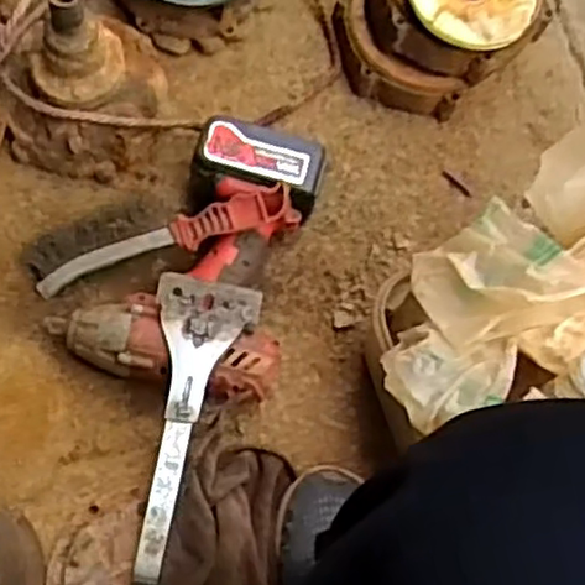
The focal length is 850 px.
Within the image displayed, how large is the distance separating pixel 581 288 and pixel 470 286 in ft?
0.228

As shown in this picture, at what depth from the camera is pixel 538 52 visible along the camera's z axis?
2.967 ft

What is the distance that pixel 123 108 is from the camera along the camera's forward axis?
2.483ft

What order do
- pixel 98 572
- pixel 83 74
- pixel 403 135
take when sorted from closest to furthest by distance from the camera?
pixel 98 572 → pixel 83 74 → pixel 403 135

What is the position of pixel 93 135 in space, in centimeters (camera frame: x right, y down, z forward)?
(-17.3, -13.5, 74.0)

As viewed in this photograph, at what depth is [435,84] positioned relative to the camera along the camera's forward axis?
814 millimetres

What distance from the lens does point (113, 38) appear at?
29.24 inches

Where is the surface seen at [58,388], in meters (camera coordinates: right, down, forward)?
(-0.199, 0.082, 0.708)

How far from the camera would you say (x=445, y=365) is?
1.985 ft

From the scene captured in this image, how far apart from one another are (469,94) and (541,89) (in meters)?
0.072

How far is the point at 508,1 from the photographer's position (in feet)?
2.623

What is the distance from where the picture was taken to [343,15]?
0.836m

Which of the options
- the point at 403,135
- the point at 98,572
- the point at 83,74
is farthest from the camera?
the point at 403,135

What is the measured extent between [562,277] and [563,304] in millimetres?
20

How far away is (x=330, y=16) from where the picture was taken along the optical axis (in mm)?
864

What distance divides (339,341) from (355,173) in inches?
6.49

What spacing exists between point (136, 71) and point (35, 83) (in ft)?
0.300

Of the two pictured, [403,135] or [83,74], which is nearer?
[83,74]

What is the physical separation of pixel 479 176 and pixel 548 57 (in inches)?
6.12

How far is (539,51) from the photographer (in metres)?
0.905

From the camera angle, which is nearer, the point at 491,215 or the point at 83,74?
the point at 491,215

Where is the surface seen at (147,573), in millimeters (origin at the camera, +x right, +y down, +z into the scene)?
(-108, 210, 616)

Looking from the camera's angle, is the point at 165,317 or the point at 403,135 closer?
the point at 165,317
